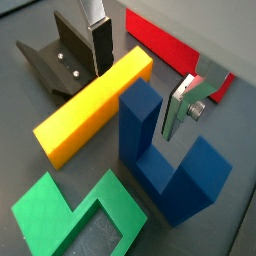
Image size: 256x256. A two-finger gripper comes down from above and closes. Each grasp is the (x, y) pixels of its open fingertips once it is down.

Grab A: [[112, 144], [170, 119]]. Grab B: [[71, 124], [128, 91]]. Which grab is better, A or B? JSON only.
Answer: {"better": "A", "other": "slips"}

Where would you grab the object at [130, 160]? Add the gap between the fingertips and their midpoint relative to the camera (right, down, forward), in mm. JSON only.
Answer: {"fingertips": [[116, 153], [170, 113]], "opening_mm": 71, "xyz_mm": [21, 3, 165]}

